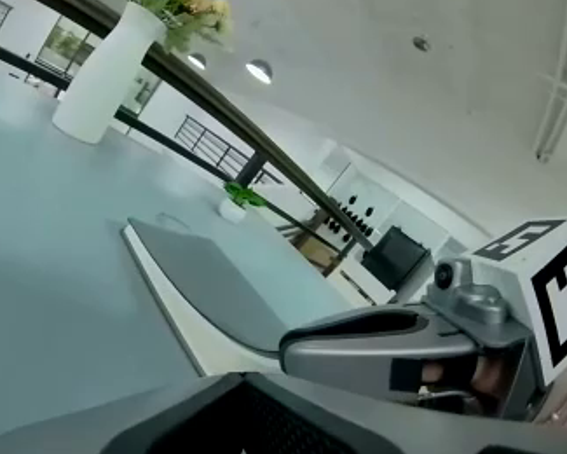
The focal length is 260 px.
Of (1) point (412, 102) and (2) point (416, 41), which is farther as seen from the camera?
(1) point (412, 102)

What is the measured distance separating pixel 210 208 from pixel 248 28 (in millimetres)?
5239

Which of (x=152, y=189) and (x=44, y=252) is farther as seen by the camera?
(x=152, y=189)

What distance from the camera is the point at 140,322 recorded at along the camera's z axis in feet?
0.53

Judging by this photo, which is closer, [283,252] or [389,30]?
[283,252]

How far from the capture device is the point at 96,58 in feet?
1.04

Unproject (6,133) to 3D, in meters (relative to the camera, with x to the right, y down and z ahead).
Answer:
(-0.315, -0.117, 0.198)

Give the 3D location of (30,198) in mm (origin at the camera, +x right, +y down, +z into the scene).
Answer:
(-214, -28, 164)

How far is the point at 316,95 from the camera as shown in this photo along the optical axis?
4.46 meters

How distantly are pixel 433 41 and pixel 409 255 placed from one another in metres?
2.92

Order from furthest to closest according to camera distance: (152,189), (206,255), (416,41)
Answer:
(416,41) > (152,189) > (206,255)

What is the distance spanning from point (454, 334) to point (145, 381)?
17.8 cm

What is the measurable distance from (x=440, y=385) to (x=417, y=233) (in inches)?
228.58

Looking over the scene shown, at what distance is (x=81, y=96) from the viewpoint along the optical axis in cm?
32.3

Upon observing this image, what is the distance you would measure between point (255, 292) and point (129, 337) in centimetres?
19.3

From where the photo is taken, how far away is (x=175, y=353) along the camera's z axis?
6.31 inches

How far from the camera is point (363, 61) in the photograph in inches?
154.89

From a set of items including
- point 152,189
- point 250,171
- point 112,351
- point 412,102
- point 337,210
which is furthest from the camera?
point 412,102

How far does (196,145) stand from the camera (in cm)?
529.2

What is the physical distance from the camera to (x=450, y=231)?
4949 millimetres

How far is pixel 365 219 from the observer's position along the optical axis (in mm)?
5822

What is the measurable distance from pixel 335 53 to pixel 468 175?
2795mm

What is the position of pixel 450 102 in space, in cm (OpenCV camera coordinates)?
(253.0, -184.7, 354.1)
